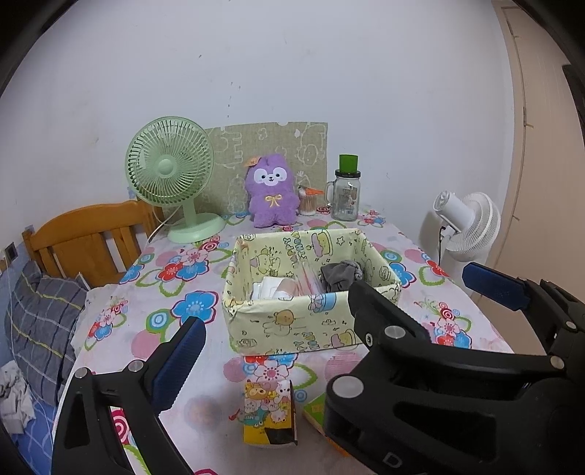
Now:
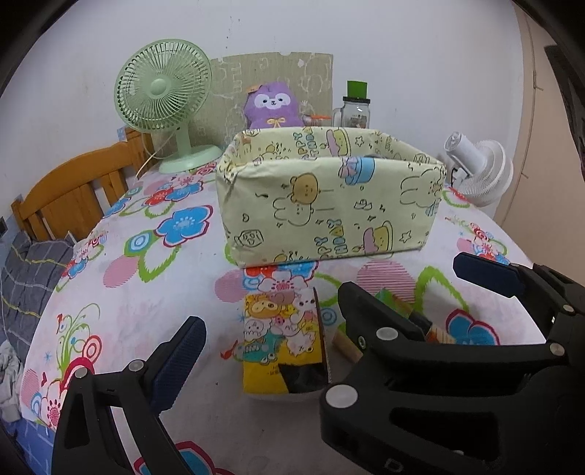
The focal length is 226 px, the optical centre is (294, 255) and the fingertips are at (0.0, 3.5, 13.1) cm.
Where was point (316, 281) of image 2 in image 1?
[295, 369]
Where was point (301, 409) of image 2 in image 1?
[280, 453]
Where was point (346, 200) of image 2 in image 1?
[315, 321]
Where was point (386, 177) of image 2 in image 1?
[346, 305]
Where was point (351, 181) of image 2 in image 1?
[318, 310]
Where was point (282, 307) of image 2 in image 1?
[269, 393]
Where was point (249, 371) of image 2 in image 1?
[247, 430]
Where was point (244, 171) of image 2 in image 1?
[242, 309]
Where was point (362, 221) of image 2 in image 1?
[329, 331]
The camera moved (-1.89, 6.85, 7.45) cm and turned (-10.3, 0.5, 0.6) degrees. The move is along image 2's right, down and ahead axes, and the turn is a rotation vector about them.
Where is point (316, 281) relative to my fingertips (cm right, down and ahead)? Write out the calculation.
In image 1: (295, 369)
Lens distortion: too large to triangulate
Estimated depth ≈ 19.2 cm
Right of the camera = (x - centre x) * depth / focal length = (316 - 294) * 19.2 / 226 = 1.9 cm
Down from the camera = (y - centre y) * depth / focal length = (281 - 255) * 19.2 / 226 = 2.2 cm
Offset = (right, down, depth) - fingertips = (1.9, 2.2, 19.2) - (0.0, 3.5, 13.1) = (1.9, -1.3, 6.1) cm
If I closed now, would that point be between the fingertips? no
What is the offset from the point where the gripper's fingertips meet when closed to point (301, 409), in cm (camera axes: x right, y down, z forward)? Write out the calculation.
In image 1: (280, 453)
Lens distortion: too large to triangulate
Estimated depth ≈ 11.4 cm
Right of the camera ≈ 0.4 cm
Down from the camera ≈ 9.4 cm
Offset = (right, down, depth) - fingertips = (0.4, 9.4, 11.4) - (0.0, 3.5, 13.1) = (0.4, 5.9, -1.7) cm
If I closed now, would that point be between the fingertips? no
